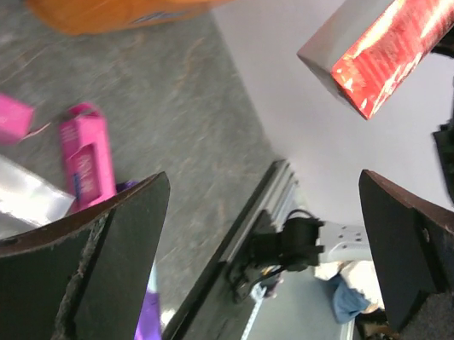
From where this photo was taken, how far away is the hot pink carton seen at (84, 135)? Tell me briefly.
Along the camera's viewing axis, the hot pink carton seen at (84, 135) is 0.370 m out.
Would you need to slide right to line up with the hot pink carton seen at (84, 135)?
no
